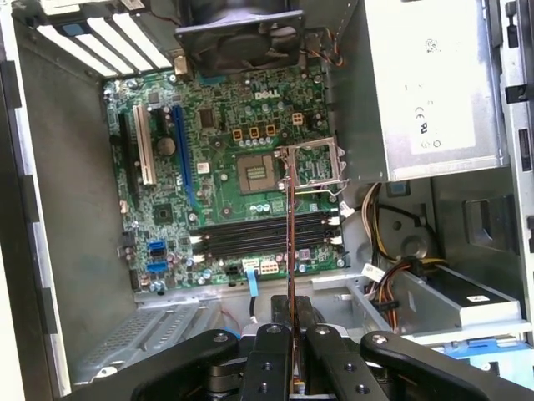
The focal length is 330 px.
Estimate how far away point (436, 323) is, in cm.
25.7
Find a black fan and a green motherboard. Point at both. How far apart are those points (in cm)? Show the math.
Black fan: at (247, 39), depth: about 25.1 cm
Green motherboard: at (212, 180), depth: about 36.6 cm
Offset across the image: about 10.9 cm
Depth offset = 36.6 - 25.1 = 11.5 cm
Straight-line distance = sqrt(offset across the image^2 + depth offset^2) = sqrt(10.9^2 + 11.5^2) = 15.8 cm
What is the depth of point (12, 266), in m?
0.215
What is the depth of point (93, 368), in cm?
24.5
